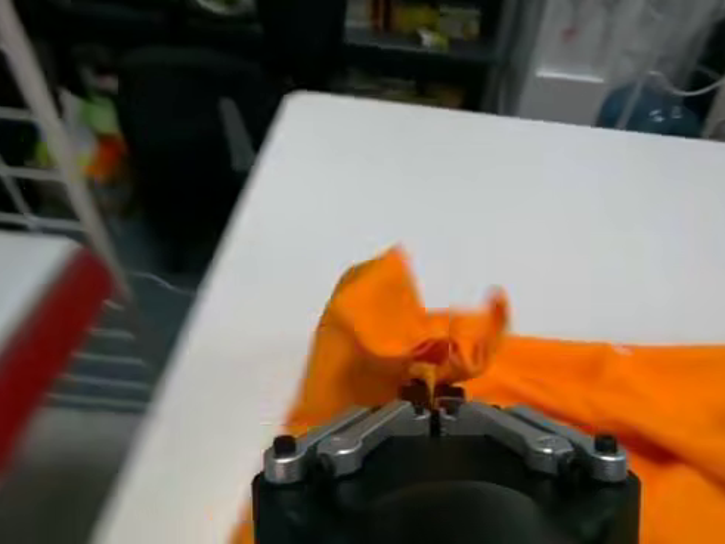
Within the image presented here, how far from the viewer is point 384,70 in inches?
75.12

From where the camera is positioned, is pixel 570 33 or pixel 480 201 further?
pixel 570 33

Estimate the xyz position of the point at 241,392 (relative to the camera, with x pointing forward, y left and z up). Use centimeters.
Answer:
(32.0, 7.7, -7.8)

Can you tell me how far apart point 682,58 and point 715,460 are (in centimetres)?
209.3

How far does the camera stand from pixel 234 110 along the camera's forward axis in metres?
1.089

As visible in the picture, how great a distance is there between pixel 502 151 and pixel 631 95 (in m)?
1.473

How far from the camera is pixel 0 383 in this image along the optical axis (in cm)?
35.2

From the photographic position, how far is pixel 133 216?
1.567m

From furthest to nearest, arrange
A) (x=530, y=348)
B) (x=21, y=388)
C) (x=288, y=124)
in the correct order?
(x=288, y=124) → (x=21, y=388) → (x=530, y=348)

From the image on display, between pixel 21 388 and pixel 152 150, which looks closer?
pixel 21 388

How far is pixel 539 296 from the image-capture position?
1.283 ft

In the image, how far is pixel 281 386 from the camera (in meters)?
0.325

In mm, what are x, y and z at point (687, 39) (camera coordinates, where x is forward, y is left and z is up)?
(1766, -1260, 903)

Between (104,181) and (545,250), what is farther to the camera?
(104,181)

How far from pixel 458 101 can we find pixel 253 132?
42.59 inches

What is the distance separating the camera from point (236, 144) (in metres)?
1.164

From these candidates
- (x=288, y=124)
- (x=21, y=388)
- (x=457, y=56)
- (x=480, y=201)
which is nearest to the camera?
(x=21, y=388)

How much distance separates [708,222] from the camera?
1.559 feet

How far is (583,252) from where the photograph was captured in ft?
1.422

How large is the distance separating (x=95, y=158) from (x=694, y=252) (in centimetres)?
155.2

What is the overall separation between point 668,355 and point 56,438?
694mm

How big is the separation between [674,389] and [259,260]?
32.7 centimetres

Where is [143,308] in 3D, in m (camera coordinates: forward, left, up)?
(1.334, 0.574, -0.096)
